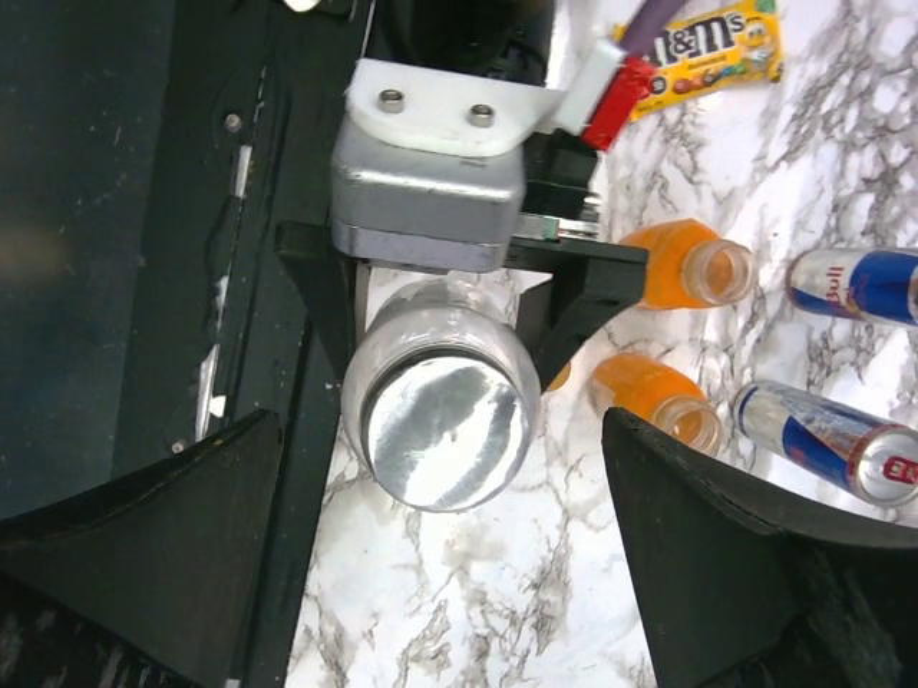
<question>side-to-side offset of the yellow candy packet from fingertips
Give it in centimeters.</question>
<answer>19.6 cm to the right</answer>
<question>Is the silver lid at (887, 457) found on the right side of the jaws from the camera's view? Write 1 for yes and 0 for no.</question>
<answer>1</answer>
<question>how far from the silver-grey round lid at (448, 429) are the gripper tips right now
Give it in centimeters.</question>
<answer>2.6 cm</answer>
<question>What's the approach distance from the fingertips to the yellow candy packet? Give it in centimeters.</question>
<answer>33.3 cm</answer>
